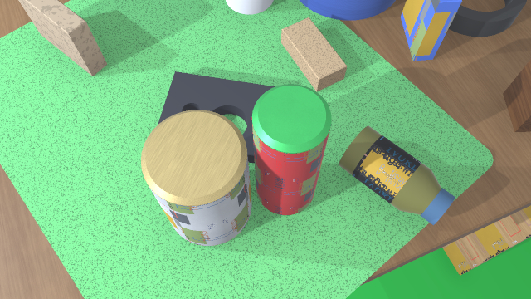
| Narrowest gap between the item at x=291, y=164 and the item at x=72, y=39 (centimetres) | 20.3 |
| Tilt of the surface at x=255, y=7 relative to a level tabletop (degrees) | 83 |
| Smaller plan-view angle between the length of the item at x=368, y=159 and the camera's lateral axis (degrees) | 41 |
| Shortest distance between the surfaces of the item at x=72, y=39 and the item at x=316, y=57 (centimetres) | 18.4 |
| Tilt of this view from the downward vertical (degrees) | 26 |
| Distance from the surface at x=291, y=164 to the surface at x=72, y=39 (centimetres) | 25.3 |
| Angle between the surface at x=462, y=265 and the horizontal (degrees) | 90 |
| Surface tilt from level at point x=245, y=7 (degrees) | 83 |
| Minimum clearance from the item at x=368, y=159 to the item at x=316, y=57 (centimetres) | 6.9 |
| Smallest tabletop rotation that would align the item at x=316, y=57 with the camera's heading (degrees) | 29 |
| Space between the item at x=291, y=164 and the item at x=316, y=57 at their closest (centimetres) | 8.3 |
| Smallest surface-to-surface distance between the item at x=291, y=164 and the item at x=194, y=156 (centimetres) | 0.6 |
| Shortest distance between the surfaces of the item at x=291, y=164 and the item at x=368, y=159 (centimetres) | 2.3 |
